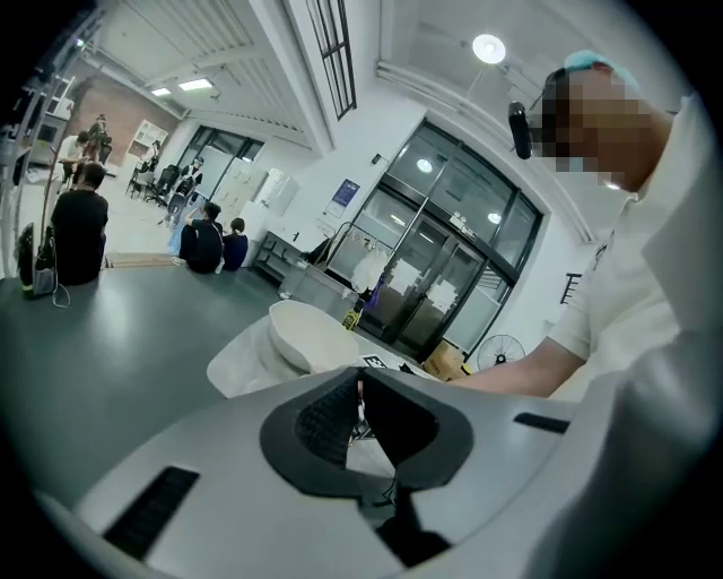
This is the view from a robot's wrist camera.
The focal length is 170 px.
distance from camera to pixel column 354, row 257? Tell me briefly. Somewhere near 2.99 m.
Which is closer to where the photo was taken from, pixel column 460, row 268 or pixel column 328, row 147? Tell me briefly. pixel column 328, row 147
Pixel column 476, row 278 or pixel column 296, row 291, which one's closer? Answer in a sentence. It's pixel column 296, row 291.
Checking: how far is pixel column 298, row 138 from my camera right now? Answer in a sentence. I'd say 2.46 m.
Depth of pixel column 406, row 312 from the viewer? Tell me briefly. 3.13 m from the camera.
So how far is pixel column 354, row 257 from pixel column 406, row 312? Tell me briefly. Around 1.41 m.
